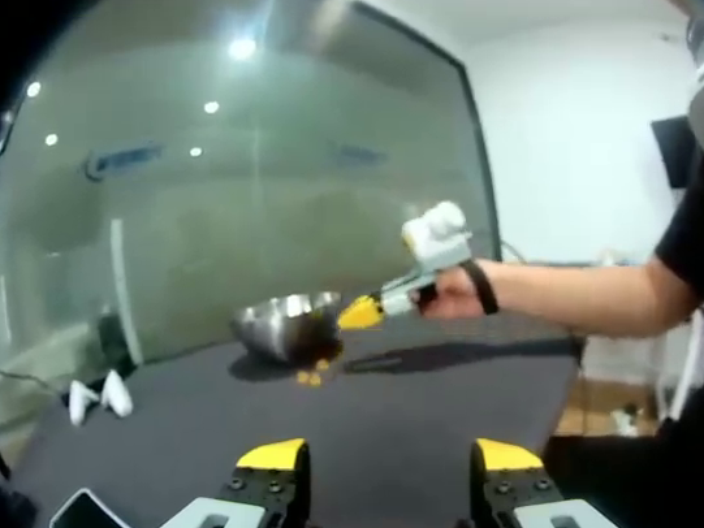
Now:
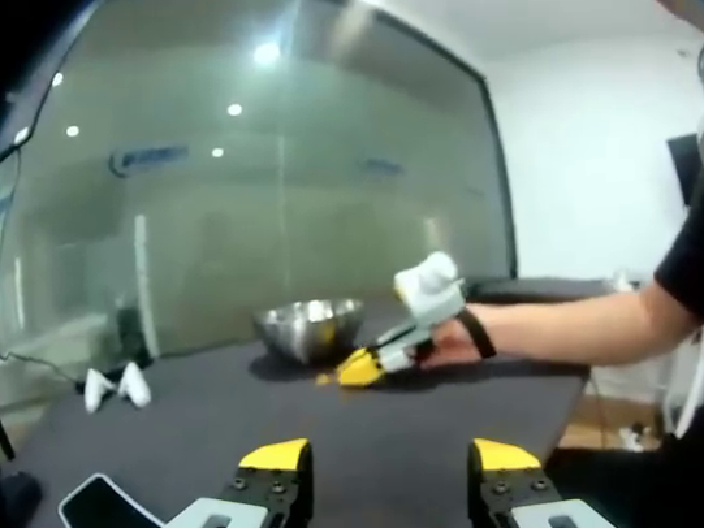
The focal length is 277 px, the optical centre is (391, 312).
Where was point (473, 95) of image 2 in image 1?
[452, 82]
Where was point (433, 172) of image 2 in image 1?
[414, 159]
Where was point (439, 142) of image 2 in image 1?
[418, 129]
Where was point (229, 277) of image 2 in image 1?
[210, 276]
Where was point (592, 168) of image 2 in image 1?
[575, 151]
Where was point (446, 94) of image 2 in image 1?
[425, 81]
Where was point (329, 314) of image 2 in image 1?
[307, 308]
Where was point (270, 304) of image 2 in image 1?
[248, 302]
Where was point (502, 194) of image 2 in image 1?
[485, 180]
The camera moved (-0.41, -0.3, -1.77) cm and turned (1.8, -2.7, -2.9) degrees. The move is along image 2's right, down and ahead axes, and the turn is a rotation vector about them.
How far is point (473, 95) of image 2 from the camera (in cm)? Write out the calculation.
In image 1: (452, 82)
Lens distortion: too large to triangulate
Depth ≈ 130.0 cm
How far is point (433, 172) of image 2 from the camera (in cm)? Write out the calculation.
In image 1: (414, 159)
Lens distortion: too large to triangulate
Depth ≈ 110.3 cm
